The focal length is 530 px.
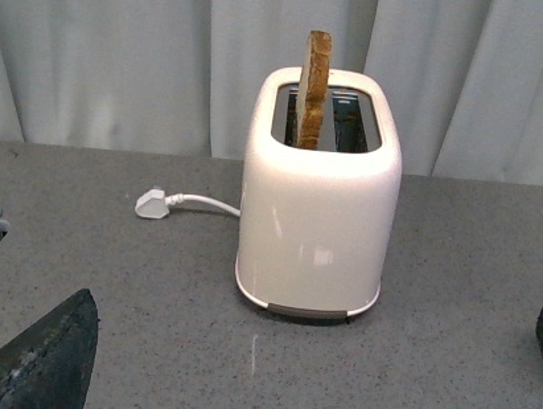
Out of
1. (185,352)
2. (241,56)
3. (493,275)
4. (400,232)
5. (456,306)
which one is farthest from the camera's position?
(241,56)

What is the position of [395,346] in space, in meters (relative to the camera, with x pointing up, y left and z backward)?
(-0.125, -0.110, -0.466)

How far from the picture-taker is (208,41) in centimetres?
67.1

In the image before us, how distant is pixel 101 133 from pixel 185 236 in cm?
25.9

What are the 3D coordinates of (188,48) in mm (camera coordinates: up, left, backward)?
(197, 105, -667)

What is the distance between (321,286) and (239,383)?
105mm

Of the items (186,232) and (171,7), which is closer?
(186,232)

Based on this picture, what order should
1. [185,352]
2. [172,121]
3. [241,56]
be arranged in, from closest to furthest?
1. [185,352]
2. [241,56]
3. [172,121]

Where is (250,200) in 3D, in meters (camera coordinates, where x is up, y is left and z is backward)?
(0.003, 0.017, -0.434)

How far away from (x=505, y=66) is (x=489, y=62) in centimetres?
2.2

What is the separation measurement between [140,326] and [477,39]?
502 millimetres

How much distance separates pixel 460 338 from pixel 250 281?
0.20 metres

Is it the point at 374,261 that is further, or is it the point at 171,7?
the point at 171,7

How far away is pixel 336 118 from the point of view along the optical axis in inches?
21.23

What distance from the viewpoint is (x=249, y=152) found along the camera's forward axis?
43.1cm

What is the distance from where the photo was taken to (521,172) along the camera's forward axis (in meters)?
0.72

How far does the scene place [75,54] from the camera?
2.250ft

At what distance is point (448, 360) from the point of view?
1.495 feet

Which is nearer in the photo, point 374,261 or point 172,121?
point 374,261

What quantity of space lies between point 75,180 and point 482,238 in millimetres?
503

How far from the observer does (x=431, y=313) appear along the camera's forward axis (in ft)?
1.66

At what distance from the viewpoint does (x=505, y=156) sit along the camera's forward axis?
0.70 metres

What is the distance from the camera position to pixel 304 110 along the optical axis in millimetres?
415
